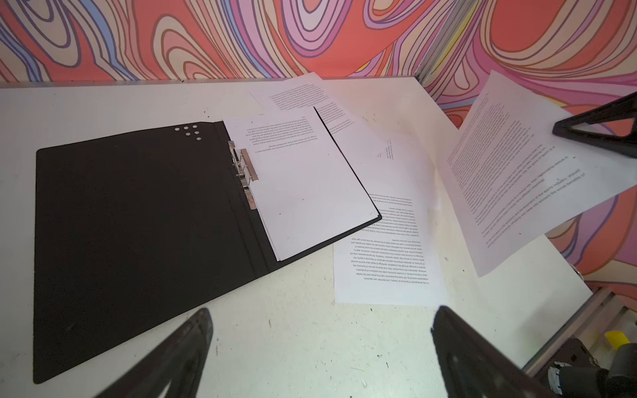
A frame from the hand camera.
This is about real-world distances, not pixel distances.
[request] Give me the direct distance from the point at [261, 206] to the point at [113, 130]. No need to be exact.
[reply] about 29 centimetres
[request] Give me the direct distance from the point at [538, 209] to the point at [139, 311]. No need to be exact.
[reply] about 52 centimetres
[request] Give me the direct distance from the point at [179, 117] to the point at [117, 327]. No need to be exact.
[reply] about 34 centimetres
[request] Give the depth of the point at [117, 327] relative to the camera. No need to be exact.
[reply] about 26 centimetres
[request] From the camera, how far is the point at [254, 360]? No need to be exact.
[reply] about 28 centimetres
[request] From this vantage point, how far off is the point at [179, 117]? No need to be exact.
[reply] about 44 centimetres
